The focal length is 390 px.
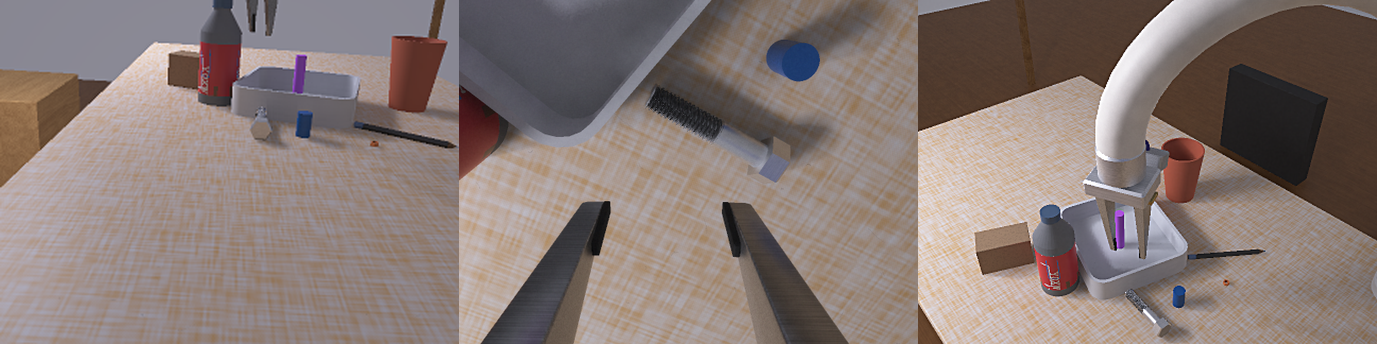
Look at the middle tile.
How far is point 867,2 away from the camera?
223 mm

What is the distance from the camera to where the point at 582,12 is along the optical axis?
0.688 feet

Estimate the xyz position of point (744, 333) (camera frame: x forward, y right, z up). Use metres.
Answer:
(0.307, 0.042, -0.123)

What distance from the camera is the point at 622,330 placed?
298 mm

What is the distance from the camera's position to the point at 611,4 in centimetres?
20.9

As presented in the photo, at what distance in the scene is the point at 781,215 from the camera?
0.270 m

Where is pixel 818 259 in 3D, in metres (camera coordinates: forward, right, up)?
(0.286, 0.092, -0.062)

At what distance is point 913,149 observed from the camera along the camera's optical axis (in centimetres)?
25.9

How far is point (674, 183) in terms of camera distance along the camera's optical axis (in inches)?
10.07

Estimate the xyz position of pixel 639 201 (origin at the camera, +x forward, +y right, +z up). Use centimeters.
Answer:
(25.9, -3.3, -2.0)

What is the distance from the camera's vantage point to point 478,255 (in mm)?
266

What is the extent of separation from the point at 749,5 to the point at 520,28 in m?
0.129

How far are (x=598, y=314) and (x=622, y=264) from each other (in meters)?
0.049

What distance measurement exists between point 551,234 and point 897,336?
273 millimetres

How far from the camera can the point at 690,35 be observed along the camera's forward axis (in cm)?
22.2
